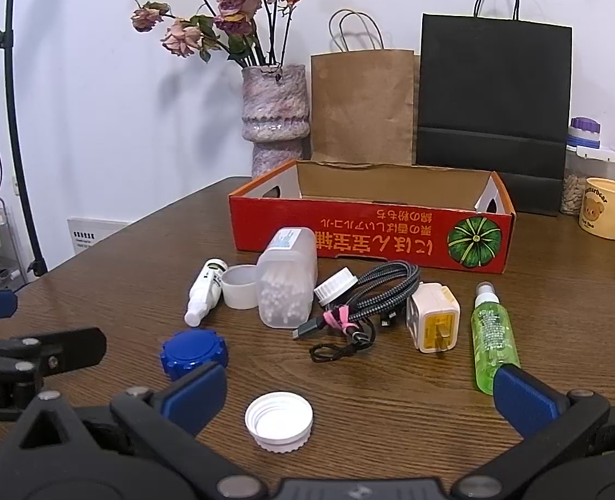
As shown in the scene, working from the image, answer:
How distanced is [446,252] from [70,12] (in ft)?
4.333

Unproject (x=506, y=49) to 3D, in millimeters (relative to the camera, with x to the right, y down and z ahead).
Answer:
(305, -328, 543)

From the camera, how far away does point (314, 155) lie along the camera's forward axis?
80.9cm

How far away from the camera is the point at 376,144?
72.5cm

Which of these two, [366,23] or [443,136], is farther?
[366,23]

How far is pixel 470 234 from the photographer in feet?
1.345

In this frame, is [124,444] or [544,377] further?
[544,377]

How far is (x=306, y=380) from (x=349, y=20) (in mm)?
709

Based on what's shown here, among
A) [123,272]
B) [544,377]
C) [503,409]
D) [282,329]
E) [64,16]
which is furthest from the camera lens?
[64,16]

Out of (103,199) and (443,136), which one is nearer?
(443,136)

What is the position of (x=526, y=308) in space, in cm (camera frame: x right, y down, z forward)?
(21.0, 5.6, 35.2)

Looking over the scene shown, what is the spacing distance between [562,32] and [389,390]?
1.973 feet

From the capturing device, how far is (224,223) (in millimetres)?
621

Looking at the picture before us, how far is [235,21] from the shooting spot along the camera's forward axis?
23.92 inches

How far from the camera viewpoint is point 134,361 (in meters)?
0.315

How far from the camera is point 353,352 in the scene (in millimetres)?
307

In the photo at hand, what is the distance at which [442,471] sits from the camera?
19.9 centimetres

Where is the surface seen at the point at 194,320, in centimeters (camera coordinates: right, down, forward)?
(-9.9, 6.0, 34.5)

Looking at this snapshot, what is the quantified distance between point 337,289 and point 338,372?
0.084m

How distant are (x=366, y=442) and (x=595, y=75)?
2.460 ft

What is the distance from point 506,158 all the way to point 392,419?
0.519 m

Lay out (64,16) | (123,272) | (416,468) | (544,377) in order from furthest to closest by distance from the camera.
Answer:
1. (64,16)
2. (123,272)
3. (544,377)
4. (416,468)

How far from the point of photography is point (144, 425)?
0.237 ft
